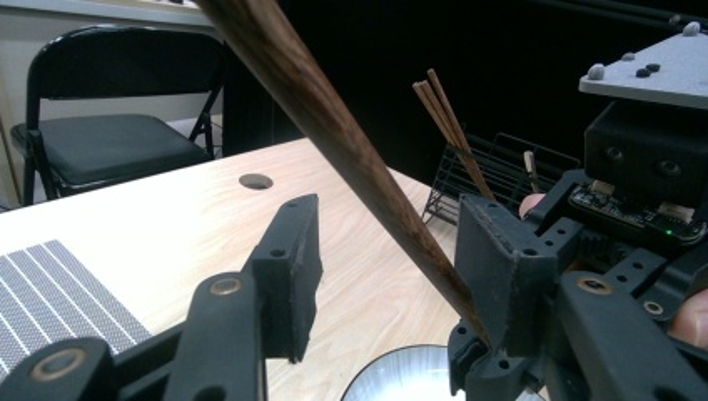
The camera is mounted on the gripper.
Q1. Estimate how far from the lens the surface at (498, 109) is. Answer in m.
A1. 1.033 m

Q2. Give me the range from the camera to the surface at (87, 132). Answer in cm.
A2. 101.3 cm

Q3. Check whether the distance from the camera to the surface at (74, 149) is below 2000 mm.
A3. Yep

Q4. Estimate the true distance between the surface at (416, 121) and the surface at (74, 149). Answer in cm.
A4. 98.1 cm

